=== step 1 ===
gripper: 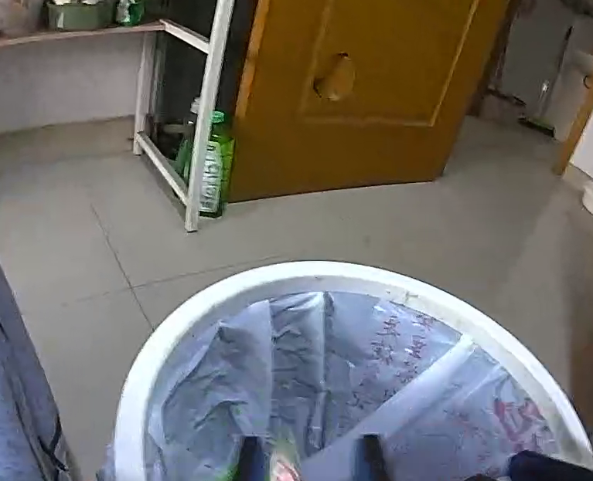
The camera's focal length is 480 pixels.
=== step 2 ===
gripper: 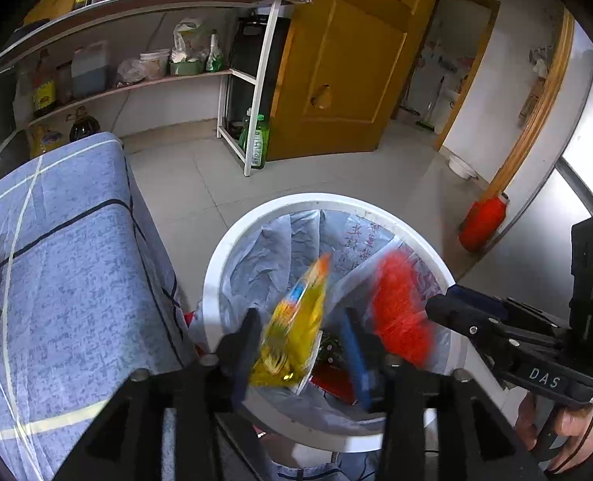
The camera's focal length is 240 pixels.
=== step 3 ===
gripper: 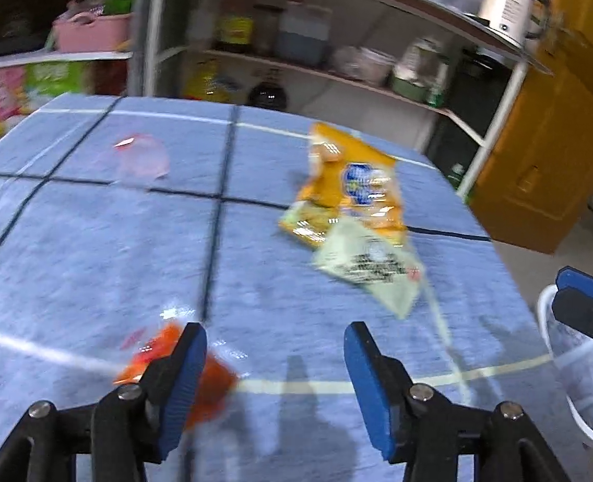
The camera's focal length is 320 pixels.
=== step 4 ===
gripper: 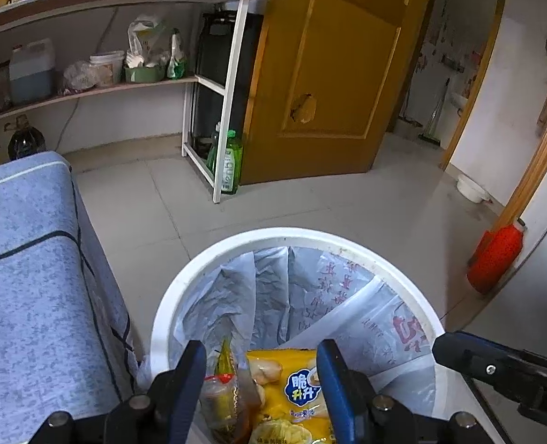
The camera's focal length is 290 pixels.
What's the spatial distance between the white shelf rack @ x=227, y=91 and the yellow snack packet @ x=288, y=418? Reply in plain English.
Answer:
The white shelf rack @ x=227, y=91 and the yellow snack packet @ x=288, y=418 sit about 31.8 inches from each other.
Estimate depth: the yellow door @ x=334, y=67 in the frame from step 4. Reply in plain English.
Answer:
Measured from the camera, the yellow door @ x=334, y=67 in the frame from step 4 is 39.4 inches away.
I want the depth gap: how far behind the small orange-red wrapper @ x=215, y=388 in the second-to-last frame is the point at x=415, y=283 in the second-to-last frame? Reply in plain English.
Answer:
Along the viewing axis, the point at x=415, y=283 in the second-to-last frame lies beyond the small orange-red wrapper @ x=215, y=388 in the second-to-last frame by 3.4 inches.
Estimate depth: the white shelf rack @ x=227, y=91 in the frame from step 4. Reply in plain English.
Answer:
The white shelf rack @ x=227, y=91 in the frame from step 4 appears at a camera distance of 30.6 inches.
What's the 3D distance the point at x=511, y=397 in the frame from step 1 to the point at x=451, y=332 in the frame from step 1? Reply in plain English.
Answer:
The distance separating the point at x=511, y=397 in the frame from step 1 and the point at x=451, y=332 in the frame from step 1 is roughly 2.2 inches.
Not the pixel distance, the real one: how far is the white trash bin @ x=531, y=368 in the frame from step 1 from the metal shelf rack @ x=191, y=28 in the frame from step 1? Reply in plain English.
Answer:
The 3D distance between the white trash bin @ x=531, y=368 in the frame from step 1 and the metal shelf rack @ x=191, y=28 in the frame from step 1 comes to 37.1 inches.
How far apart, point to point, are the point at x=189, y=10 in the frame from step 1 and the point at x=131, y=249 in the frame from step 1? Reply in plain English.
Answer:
The distance of the point at x=189, y=10 in the frame from step 1 from the point at x=131, y=249 in the frame from step 1 is about 21.2 inches.
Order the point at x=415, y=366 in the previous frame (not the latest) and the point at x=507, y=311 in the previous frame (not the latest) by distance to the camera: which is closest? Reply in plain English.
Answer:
From the camera's viewpoint, the closer of the point at x=415, y=366 in the previous frame (not the latest) and the point at x=507, y=311 in the previous frame (not the latest) is the point at x=415, y=366 in the previous frame (not the latest).
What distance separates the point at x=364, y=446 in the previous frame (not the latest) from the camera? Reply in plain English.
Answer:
From where the picture was taken, the point at x=364, y=446 in the previous frame (not the latest) is about 5.5 inches away.
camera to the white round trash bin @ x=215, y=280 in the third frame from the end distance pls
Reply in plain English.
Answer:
From where the picture was taken, the white round trash bin @ x=215, y=280 in the third frame from the end is about 6.5 inches away.
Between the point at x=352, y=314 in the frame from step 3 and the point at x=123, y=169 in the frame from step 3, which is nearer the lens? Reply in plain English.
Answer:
In the comparison between the point at x=123, y=169 in the frame from step 3 and the point at x=352, y=314 in the frame from step 3, the closer to the camera is the point at x=352, y=314 in the frame from step 3.
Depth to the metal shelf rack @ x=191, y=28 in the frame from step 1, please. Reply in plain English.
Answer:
Measured from the camera, the metal shelf rack @ x=191, y=28 in the frame from step 1 is 36.9 inches away.
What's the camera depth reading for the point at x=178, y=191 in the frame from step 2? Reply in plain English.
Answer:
The point at x=178, y=191 in the frame from step 2 has a depth from the camera of 32.3 inches.
